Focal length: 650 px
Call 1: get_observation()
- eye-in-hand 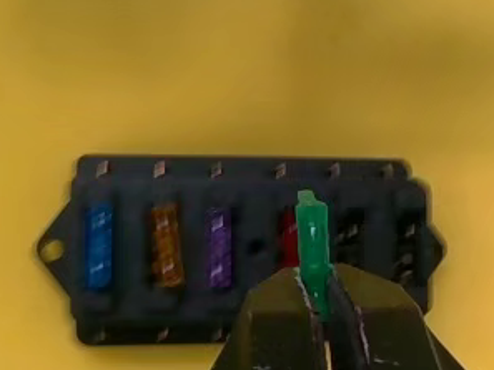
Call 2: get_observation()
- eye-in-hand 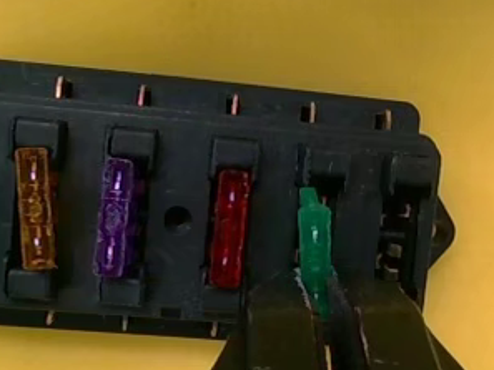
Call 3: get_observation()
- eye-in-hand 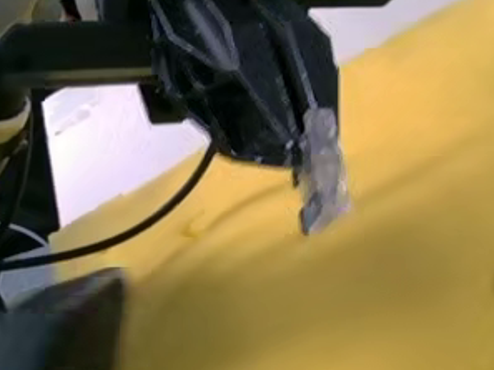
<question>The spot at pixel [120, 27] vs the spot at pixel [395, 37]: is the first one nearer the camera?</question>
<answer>Yep</answer>
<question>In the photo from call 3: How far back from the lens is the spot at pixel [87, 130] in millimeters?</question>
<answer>541</answer>
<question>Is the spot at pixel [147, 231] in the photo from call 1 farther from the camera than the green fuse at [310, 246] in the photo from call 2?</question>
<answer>Yep</answer>
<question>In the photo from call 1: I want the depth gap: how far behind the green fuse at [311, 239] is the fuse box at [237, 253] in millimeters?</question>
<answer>72</answer>
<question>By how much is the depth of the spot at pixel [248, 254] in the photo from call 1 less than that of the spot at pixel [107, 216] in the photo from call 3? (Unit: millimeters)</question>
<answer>277</answer>
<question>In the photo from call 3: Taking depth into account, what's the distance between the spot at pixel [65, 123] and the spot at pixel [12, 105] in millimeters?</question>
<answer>280</answer>
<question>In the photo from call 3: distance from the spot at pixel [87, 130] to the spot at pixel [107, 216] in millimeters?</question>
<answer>125</answer>
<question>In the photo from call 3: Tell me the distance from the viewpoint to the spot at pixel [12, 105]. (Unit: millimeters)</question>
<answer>289</answer>
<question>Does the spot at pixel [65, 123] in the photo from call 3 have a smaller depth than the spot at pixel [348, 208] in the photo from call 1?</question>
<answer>Nope</answer>
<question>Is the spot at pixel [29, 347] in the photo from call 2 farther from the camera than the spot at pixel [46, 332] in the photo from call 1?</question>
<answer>Nope</answer>
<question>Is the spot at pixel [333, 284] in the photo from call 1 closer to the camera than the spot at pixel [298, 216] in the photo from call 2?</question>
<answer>Yep</answer>
